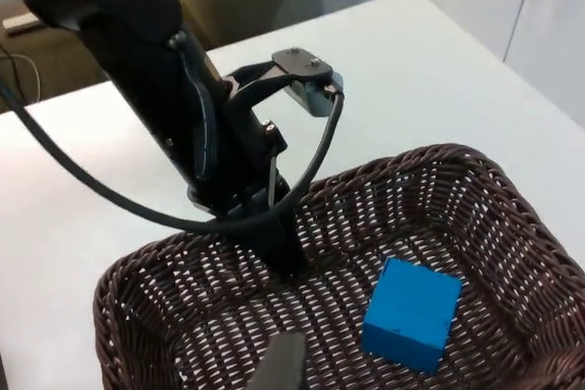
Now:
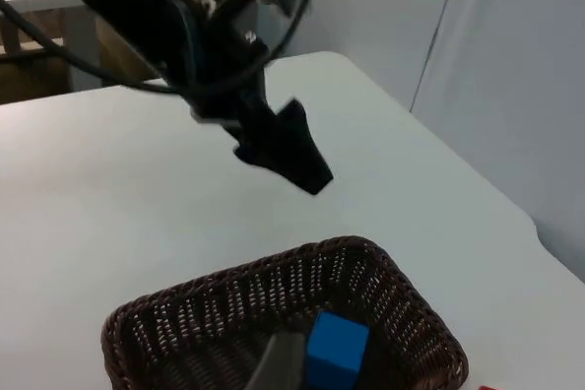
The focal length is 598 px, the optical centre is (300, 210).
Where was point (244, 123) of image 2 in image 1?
moved
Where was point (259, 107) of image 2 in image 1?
moved
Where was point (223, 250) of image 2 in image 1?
hidden
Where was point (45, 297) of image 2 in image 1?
hidden
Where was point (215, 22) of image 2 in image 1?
moved
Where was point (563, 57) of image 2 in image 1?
out of view
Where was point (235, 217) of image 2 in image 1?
hidden
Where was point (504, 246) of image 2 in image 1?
out of view
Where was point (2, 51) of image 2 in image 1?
hidden
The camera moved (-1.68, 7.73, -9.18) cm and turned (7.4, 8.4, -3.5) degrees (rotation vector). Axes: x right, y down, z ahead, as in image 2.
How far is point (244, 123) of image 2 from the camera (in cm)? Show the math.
Match in image 1: it moved, so can't triangulate
Estimated depth ≈ 41.8 cm
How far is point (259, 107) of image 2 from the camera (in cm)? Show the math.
Match in image 1: it moved, so can't triangulate
Estimated depth ≈ 42.2 cm
